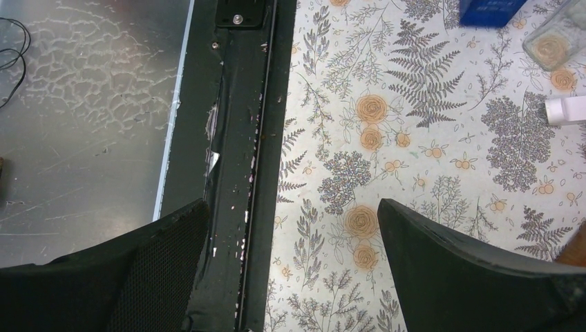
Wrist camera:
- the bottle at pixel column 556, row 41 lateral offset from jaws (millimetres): 335 right
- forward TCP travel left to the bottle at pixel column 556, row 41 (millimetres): 288
